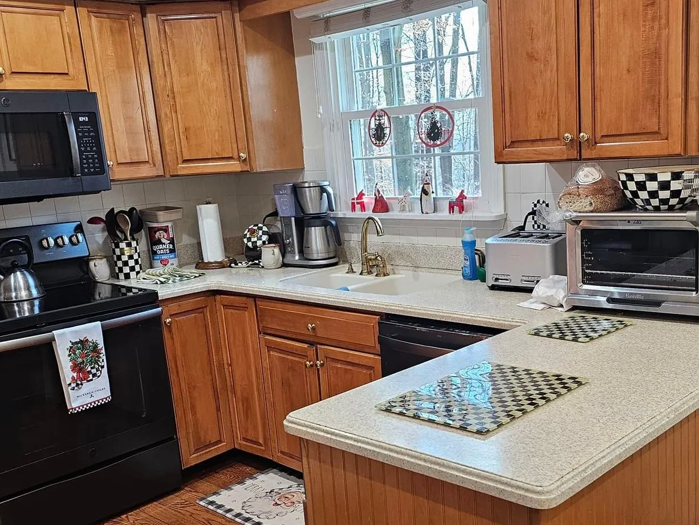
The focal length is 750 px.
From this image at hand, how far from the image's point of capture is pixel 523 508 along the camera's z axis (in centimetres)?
122

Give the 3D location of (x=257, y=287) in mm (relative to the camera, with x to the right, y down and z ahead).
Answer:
(-388, 114, 3287)

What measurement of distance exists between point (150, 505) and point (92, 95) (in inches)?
70.0

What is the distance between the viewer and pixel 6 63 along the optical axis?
323cm

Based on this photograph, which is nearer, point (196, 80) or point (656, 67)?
point (656, 67)

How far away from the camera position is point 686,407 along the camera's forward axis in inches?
58.5

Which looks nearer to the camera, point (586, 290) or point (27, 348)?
point (586, 290)

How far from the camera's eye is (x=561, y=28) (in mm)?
2397

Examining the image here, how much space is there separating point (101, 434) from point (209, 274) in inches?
36.6

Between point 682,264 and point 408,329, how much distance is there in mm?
960

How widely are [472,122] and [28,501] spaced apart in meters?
2.34

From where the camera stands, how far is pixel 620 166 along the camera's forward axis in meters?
2.64

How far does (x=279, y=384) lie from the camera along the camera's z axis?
131 inches

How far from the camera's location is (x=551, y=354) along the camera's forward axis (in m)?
1.89

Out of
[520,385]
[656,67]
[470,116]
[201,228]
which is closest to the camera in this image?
[520,385]

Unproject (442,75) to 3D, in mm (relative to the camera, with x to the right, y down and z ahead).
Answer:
(413, -811, 3333)

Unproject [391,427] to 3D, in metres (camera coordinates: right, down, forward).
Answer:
(0.08, 0.33, 1.48)

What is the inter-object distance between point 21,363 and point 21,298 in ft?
1.53

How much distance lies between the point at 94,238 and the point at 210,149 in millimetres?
715

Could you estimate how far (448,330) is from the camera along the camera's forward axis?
2.51 meters

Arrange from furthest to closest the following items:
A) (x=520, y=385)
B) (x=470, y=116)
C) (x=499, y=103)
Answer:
(x=470, y=116) → (x=499, y=103) → (x=520, y=385)

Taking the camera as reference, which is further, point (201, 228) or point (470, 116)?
point (201, 228)

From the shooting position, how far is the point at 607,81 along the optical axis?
7.58 feet
